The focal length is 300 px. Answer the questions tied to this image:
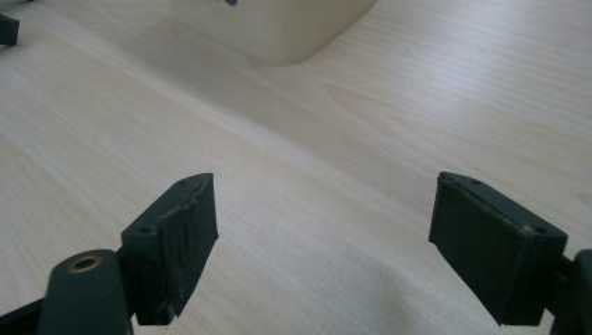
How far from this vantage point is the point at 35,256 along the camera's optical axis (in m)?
0.143

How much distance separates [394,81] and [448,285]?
0.424 feet

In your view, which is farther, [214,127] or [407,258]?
[214,127]

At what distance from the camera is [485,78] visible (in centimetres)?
19.7

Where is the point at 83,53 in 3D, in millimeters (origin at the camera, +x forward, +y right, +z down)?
(239, -168, -91)

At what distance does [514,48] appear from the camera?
215mm

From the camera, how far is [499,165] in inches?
6.28

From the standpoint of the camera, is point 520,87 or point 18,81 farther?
point 18,81

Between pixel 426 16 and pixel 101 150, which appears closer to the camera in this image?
pixel 101 150

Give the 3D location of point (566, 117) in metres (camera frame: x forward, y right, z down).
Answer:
(0.176, 0.159, -0.030)

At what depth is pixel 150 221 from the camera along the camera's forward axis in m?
0.067

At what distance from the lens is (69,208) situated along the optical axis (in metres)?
0.157

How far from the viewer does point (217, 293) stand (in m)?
0.130

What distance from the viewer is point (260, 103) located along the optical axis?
194 mm

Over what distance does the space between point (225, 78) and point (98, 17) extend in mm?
160

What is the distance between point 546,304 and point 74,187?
0.202 metres

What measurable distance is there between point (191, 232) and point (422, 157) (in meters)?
0.132

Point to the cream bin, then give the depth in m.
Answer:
(272,27), 0.190 m
